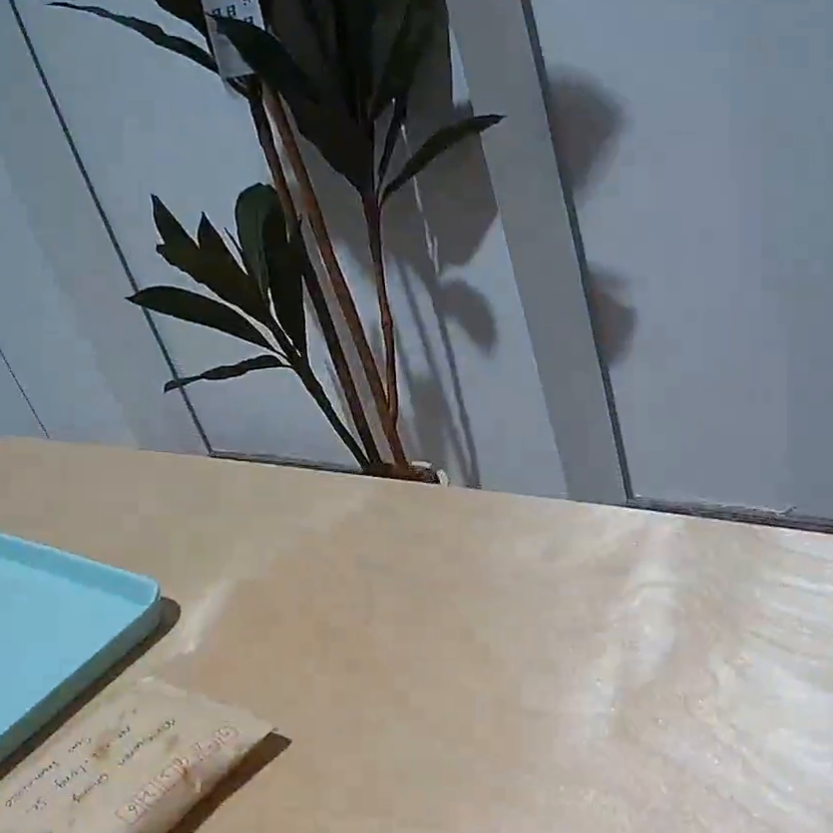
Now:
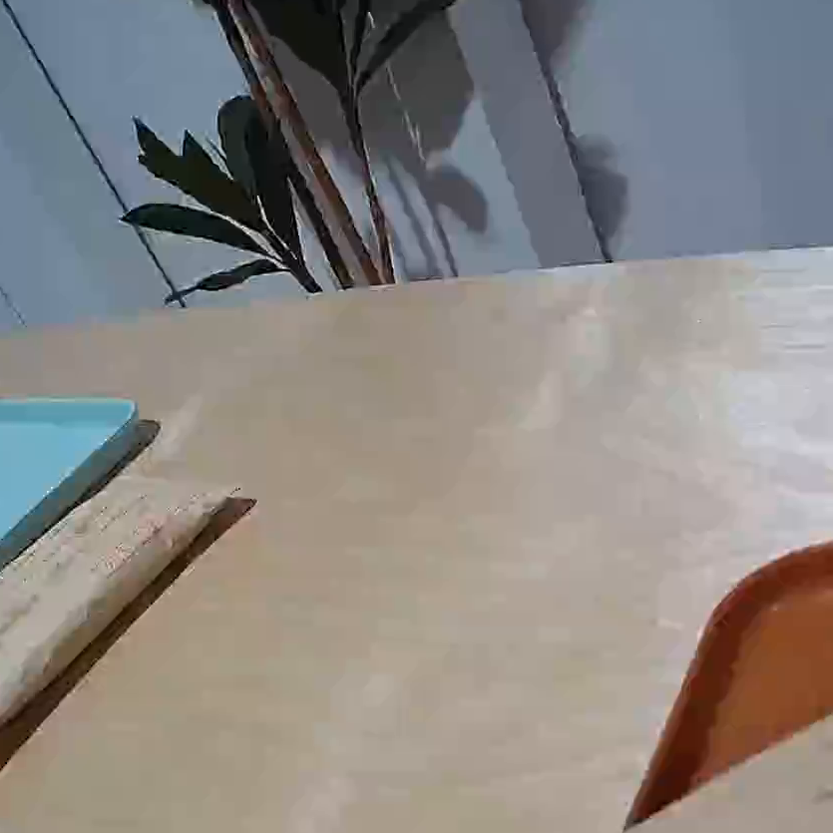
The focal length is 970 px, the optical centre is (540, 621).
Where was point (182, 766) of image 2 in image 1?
out of view
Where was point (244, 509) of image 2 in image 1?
[277, 749]
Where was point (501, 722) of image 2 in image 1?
out of view
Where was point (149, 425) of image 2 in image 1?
[169, 607]
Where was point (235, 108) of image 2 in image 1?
[255, 196]
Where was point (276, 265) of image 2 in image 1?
[281, 362]
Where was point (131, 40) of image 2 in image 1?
[154, 103]
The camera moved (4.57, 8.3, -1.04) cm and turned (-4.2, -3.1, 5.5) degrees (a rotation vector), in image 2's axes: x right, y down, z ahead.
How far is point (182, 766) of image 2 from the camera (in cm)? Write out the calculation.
Same point in image 1: out of view, so can't triangulate
Depth by eye ≈ 31.9 cm
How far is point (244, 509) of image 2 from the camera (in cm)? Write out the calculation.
Same point in image 1: (277, 749)
Lens distortion: small
Without the rotation = (277, 749) rotated by (4.2, 3.1, -5.5) degrees = (344, 698)
Shift in y = 698 - 509 = 189 px
Pixels from centre = 698 - 621 = 77 px
Depth = (focal length × move down - pixels from centre × move ahead) / shift = (970 × 8.3 - 77 × (-1.04)) / 189 = (8051 - (-80.08)) / 189 = 8131.08 / 189 = 43.0 cm
